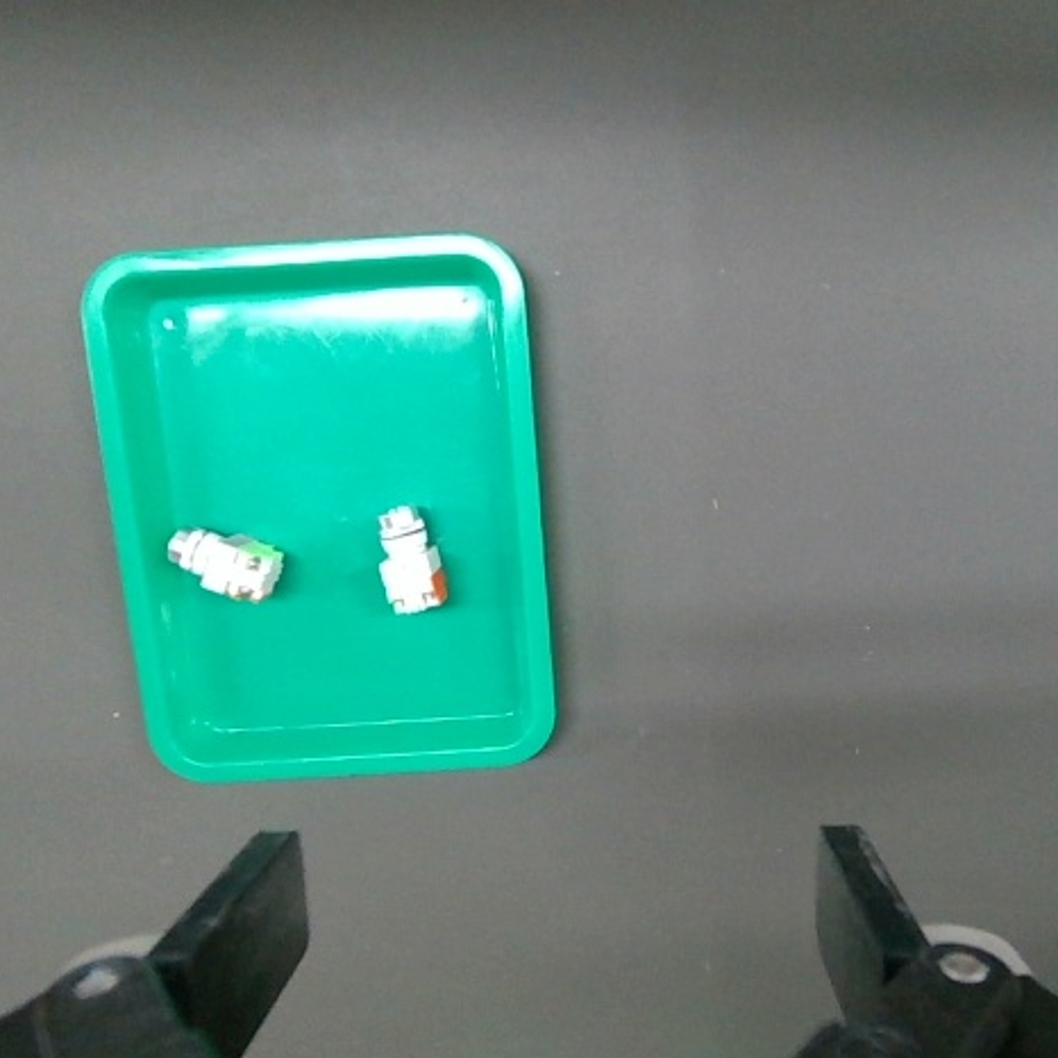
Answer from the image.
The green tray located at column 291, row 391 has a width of 10 in.
